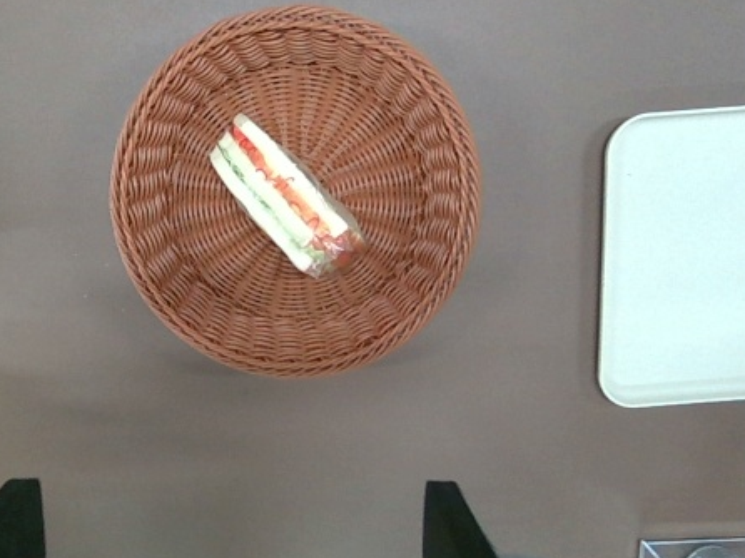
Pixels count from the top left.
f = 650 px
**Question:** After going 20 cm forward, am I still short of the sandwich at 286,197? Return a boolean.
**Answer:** true

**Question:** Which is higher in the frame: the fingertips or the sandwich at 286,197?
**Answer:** the sandwich at 286,197

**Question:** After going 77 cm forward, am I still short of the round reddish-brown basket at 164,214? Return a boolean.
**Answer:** false

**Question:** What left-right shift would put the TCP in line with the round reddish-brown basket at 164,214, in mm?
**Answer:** 90 mm left

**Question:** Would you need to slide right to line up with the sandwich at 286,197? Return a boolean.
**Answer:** true

